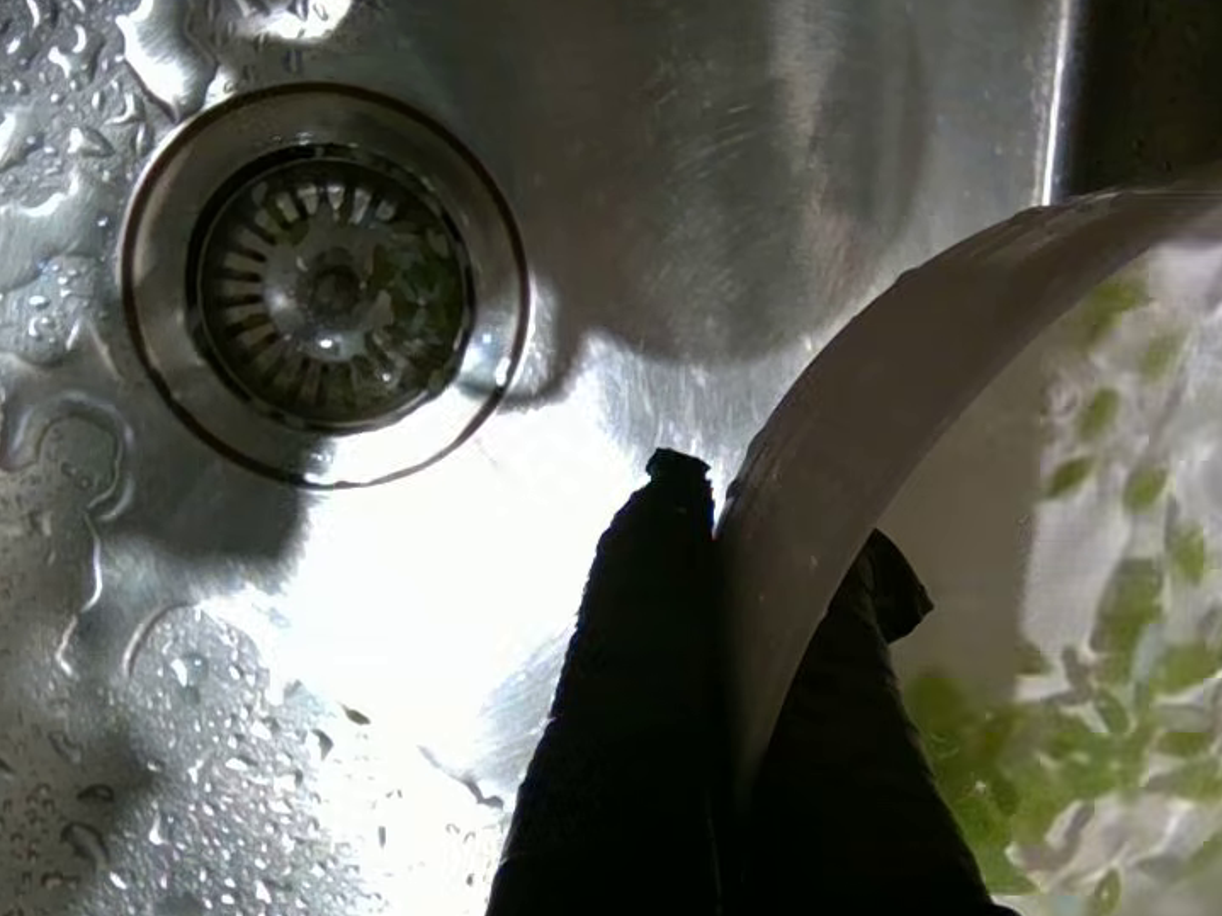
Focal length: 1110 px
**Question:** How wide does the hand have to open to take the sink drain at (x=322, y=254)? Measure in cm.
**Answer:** 12.0cm

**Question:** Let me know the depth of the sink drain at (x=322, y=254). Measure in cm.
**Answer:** 33.5cm

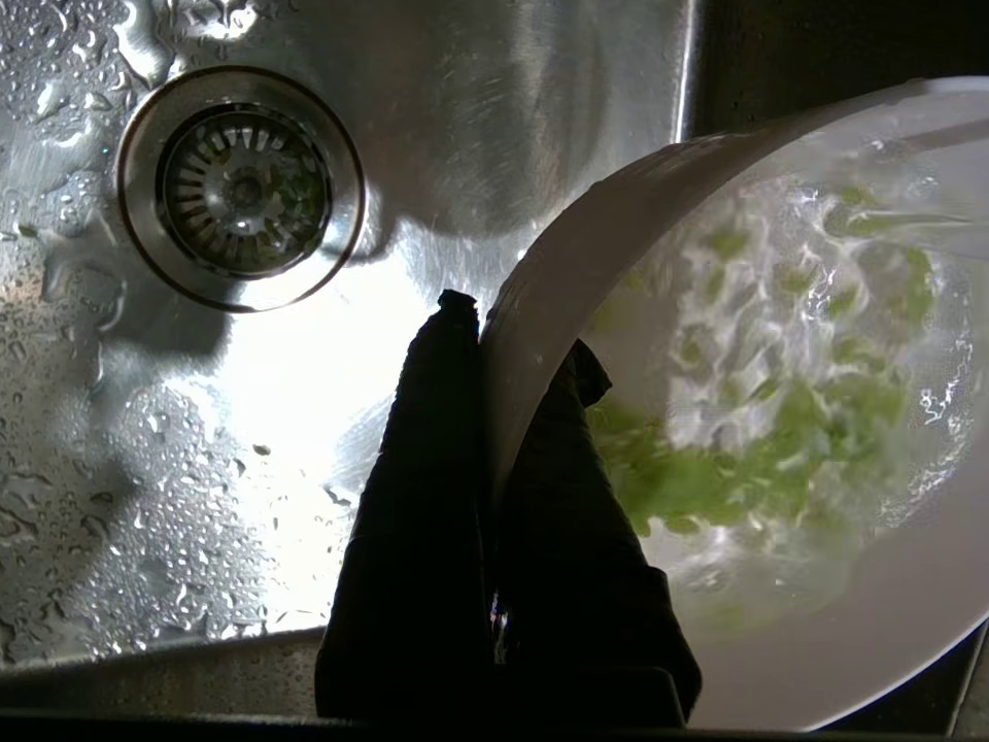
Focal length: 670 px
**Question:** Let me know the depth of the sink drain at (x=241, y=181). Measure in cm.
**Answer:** 33.6cm

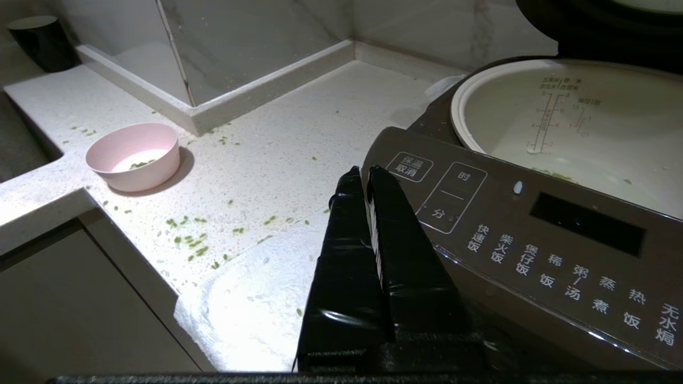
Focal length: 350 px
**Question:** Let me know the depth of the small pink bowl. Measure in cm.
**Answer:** 52.9cm

